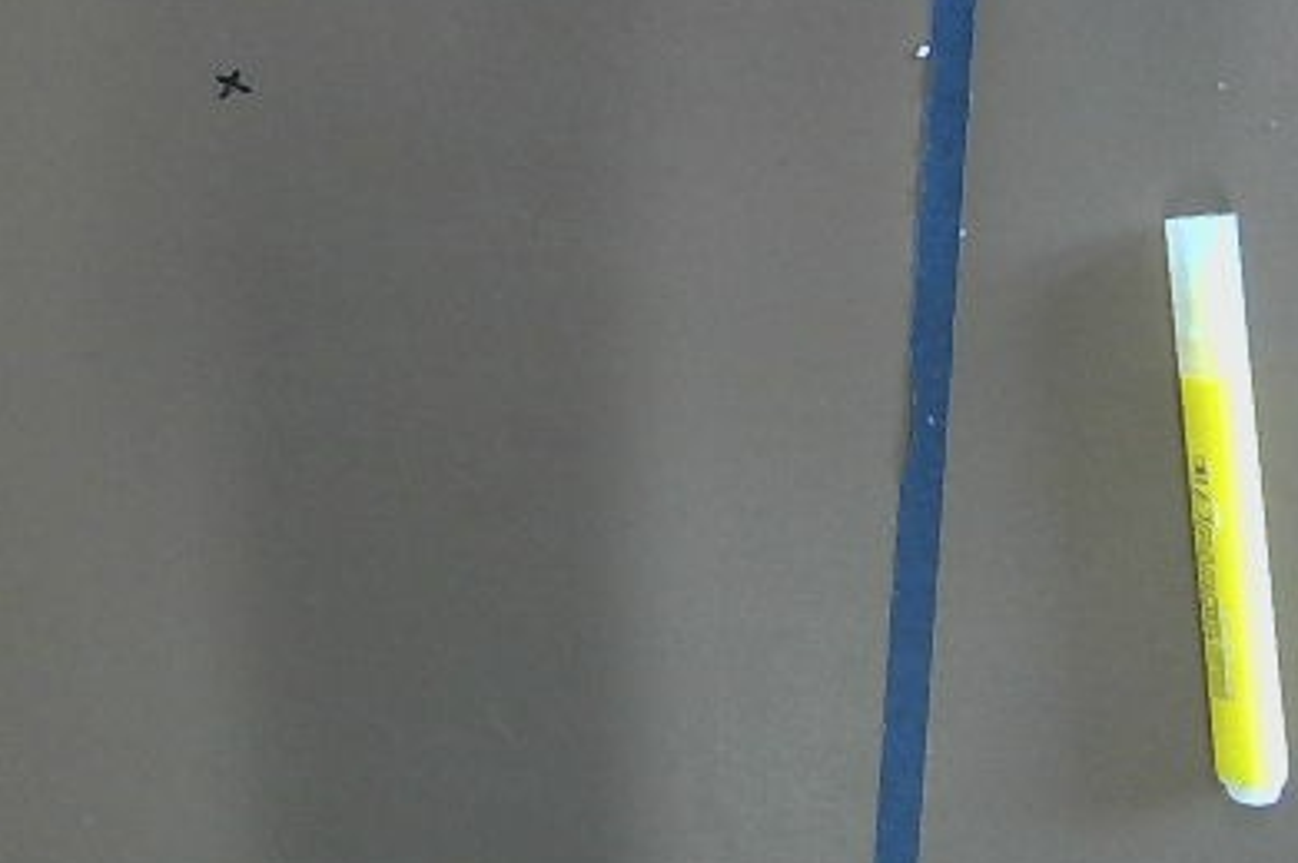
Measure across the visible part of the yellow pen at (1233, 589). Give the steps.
Physical size ≈ 13.2 cm
Opposite edges: (1199, 218), (1254, 803)
Apparent size = sqrt((1254 - 1199)^2 + (803 - 218)^2) = 588 px
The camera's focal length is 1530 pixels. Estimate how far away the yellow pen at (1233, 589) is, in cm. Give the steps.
Depth = focal length * physical size / apparent size = 1530 * 13.2 / 588 = 34.3 cm
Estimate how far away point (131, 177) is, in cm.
35.8
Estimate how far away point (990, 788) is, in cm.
35.6
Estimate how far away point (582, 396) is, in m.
0.36
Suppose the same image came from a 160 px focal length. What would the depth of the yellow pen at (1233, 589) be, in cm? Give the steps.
Depth = focal length * physical size / apparent size = 160 * 13.2 / 588 = 3.6 cm
